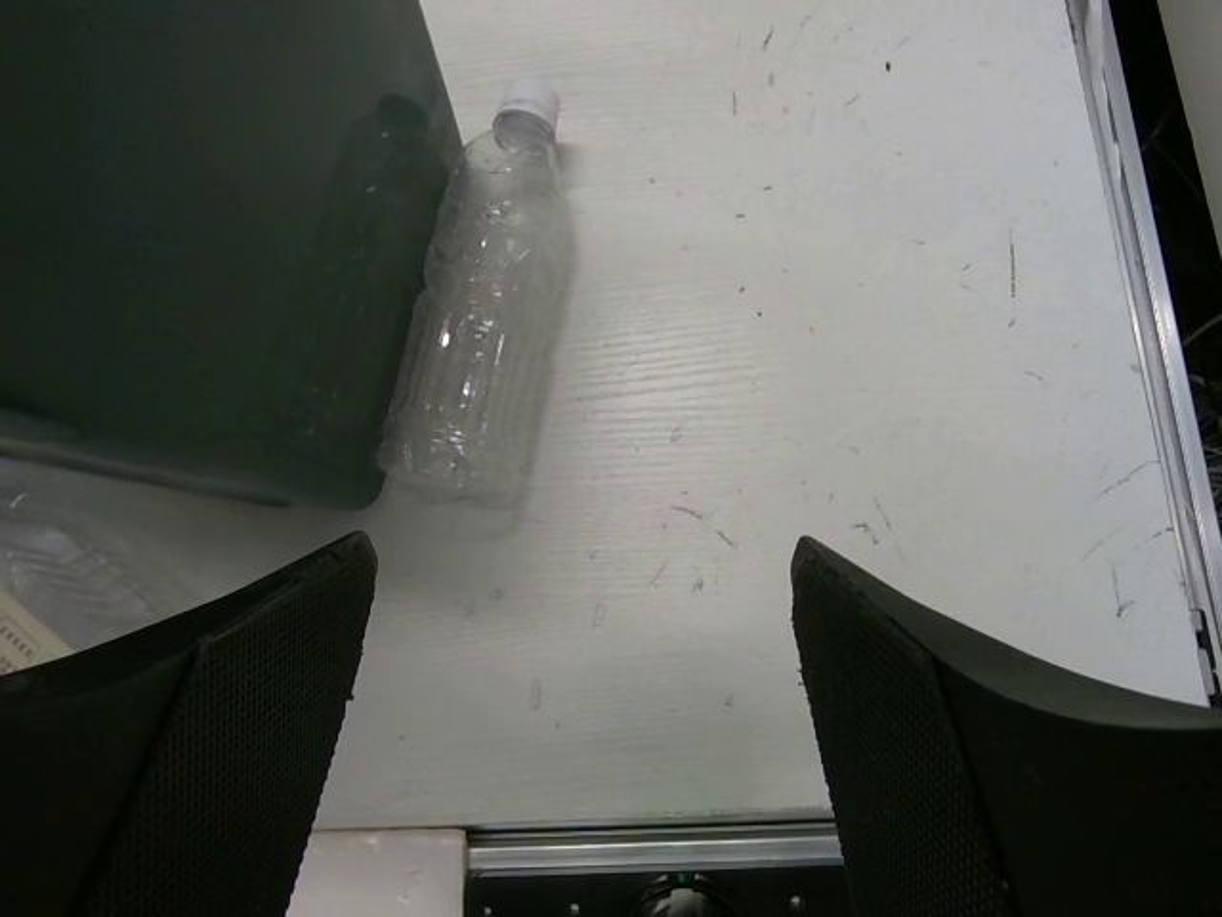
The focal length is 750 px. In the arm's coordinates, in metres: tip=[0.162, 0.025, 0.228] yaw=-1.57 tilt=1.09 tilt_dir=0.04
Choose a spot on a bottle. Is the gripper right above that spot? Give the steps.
Bottle: at (464, 421)
Where the gripper would land: (634, 594)
Offset right in the picture ≈ -0.072 m
Offset up in the picture ≈ 0.073 m
Picture right, in the arm's axes = (cos(yaw), sin(yaw)) = (cos(-1.57), sin(-1.57)) = (0.001, -1.000)
Picture up, in the arm's axes = (-sin(yaw), cos(yaw)) = (1.000, 0.001)
Move = offset right · picture right + offset up · picture up = -0.072 · (0.001, -1.000) + 0.073 · (1.000, 0.001) = (0.073, 0.072) m
Goal = tip + move = (0.162, 0.025) + (0.073, 0.072) = (0.235, 0.097) m
Length of the move = √(0.073² + 0.072²) = 0.103 m
Lined up (within 0.02 m)? 0.103 ≥ 0.02, so no
